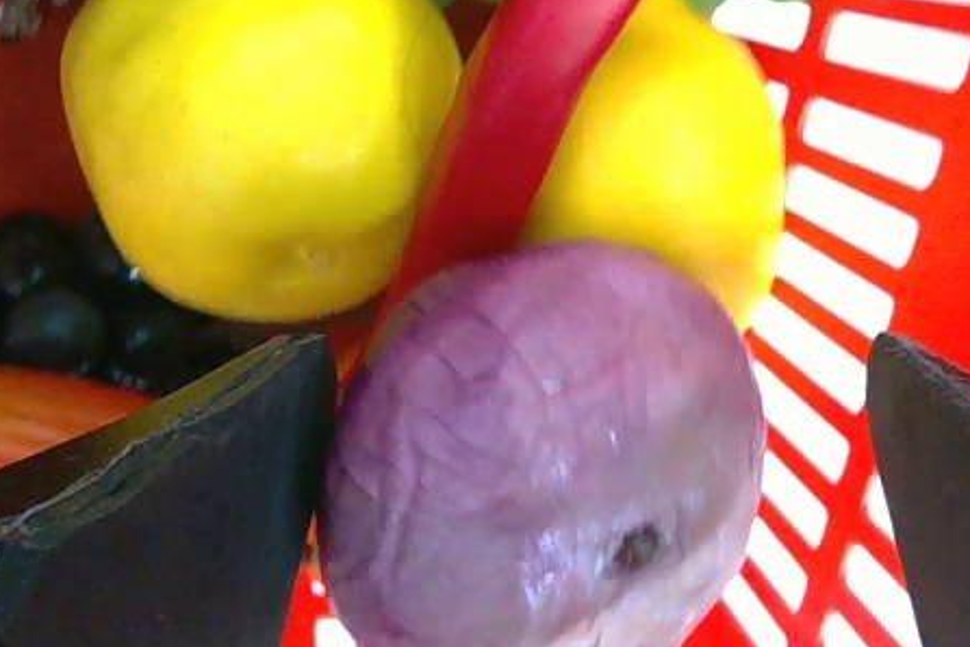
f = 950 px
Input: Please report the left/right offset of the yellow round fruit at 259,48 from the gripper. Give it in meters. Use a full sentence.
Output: Measured sideways from the fingers, the position of the yellow round fruit at 259,48 is 0.058 m to the left.
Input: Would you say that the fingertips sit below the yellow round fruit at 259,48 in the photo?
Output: Yes.
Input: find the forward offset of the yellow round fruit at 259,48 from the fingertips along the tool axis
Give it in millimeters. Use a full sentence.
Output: For the fingertips to be even with the yellow round fruit at 259,48, the arm must advance 46 mm.
